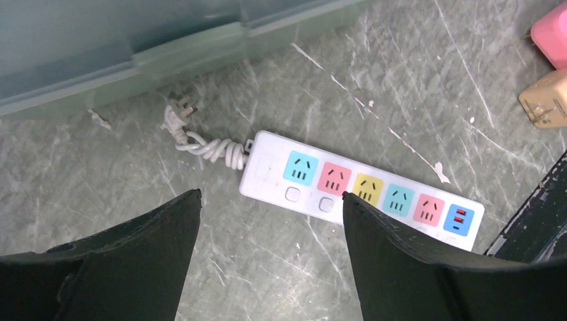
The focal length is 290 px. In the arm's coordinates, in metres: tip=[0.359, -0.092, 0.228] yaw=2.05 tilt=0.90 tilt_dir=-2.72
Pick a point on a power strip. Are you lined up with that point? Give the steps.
Power strip: pixel (298, 177)
Spot straight below the gripper: (266, 179)
Error right in the image: about 0.037 m
Error up in the image: about 0.001 m
Image right, in the arm's axes = (cos(yaw), sin(yaw)) = (cos(2.05), sin(2.05)) = (-0.461, 0.887)
Image up, in the arm's axes = (-sin(yaw), cos(yaw)) = (-0.887, -0.461)
Move = error right * image right + error up * image up = 0.037 * (-0.461, 0.887) + 0.001 * (-0.887, -0.461) = (-0.018, 0.032) m
Goal = tip + move = (0.359, -0.092) + (-0.018, 0.032) = (0.341, -0.060) m
Distance to move = sqrt((-0.018)^2 + 0.032^2) = 0.037 m
Lined up (within 0.02 m)? 0.037 >= 0.02, so no
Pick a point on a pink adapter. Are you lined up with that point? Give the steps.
Pink adapter: pixel (549, 28)
Spot straight below the gripper: (266, 179)
Error right in the image: about 0.341 m
Error up in the image: about 0.183 m
Image right, in the arm's axes = (cos(yaw), sin(yaw)) = (cos(2.05), sin(2.05)) = (-0.461, 0.887)
Image up, in the arm's axes = (-sin(yaw), cos(yaw)) = (-0.887, -0.461)
Move = error right * image right + error up * image up = 0.341 * (-0.461, 0.887) + 0.183 * (-0.887, -0.461) = (-0.320, 0.218) m
Goal = tip + move = (0.359, -0.092) + (-0.320, 0.218) = (0.039, 0.126) m
Distance to move = sqrt((-0.320)^2 + 0.218^2) = 0.387 m
Lined up (within 0.02 m)? 0.387 >= 0.02, so no
